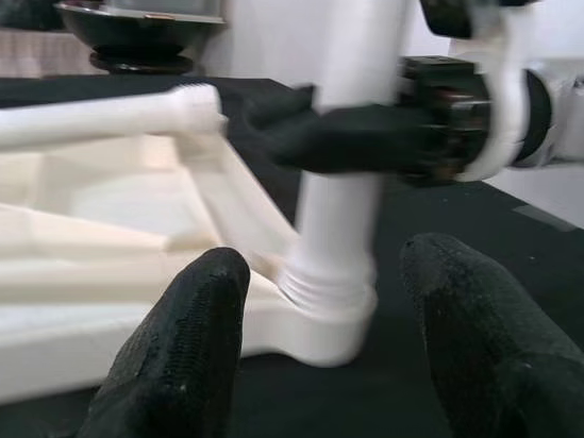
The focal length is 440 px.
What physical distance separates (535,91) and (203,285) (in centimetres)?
21.3

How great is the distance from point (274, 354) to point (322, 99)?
5.72 inches

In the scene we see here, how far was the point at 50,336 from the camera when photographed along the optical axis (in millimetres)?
220

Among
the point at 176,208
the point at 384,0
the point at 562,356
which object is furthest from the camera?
the point at 176,208

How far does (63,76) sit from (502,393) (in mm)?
866

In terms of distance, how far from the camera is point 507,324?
0.065m

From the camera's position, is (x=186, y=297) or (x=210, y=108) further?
(x=210, y=108)

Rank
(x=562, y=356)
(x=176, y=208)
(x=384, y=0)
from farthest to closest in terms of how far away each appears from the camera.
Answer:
(x=176, y=208) > (x=384, y=0) > (x=562, y=356)

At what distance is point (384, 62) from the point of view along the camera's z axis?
0.673 ft

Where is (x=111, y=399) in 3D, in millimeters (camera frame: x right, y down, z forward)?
(-25, 24, 61)

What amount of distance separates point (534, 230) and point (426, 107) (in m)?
0.327

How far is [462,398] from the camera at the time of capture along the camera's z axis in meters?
0.072

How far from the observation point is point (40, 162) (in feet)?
1.286

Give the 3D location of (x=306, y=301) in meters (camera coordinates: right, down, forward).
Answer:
(0.008, 0.048, 0.261)

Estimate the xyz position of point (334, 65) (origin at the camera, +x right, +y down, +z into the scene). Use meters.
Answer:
(0.020, -0.074, 0.211)

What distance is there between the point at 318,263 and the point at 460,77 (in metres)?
0.121

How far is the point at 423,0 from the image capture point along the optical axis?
0.217 metres

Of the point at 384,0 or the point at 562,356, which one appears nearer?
the point at 562,356

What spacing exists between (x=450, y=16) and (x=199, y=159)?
295mm

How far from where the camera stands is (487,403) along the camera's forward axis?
6.4cm

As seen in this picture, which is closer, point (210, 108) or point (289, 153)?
point (289, 153)

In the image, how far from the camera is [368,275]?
260 mm

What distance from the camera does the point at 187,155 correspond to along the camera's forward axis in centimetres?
44.3
